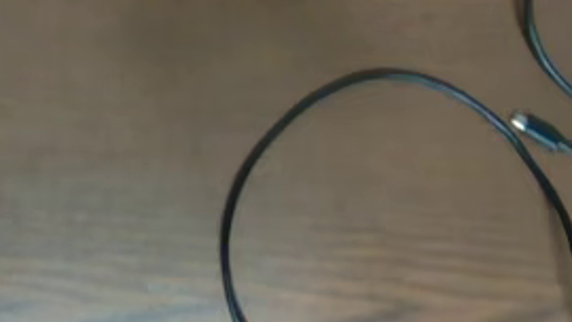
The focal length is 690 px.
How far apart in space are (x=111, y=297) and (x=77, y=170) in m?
0.072

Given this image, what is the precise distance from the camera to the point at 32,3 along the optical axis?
0.369 meters

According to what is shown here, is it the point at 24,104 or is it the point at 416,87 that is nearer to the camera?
the point at 24,104

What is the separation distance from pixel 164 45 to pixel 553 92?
225 mm

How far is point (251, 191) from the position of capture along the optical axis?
1.267 feet

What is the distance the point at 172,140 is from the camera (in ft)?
1.244

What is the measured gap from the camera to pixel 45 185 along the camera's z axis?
0.361 m

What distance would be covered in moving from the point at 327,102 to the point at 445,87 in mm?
69

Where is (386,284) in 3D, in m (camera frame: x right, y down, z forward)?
(0.053, 0.069, 0.398)

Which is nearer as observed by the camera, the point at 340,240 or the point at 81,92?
the point at 81,92

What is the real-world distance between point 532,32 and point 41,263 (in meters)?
0.308

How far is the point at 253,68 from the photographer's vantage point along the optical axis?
1.290 feet

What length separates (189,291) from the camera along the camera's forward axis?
374 mm

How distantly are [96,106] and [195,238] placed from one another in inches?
3.59

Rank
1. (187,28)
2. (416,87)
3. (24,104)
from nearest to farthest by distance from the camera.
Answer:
1. (24,104)
2. (187,28)
3. (416,87)

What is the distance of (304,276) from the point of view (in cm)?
38.8

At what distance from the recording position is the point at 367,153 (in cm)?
40.3

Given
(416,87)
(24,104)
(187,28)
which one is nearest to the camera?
(24,104)

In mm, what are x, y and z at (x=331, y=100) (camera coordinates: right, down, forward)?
(23, -34, 401)

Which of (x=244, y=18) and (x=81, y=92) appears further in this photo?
(x=244, y=18)

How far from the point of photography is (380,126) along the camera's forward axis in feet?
1.332

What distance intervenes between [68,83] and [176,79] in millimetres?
60

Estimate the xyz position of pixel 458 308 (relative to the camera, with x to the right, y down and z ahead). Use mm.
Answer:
(93, 83, 406)
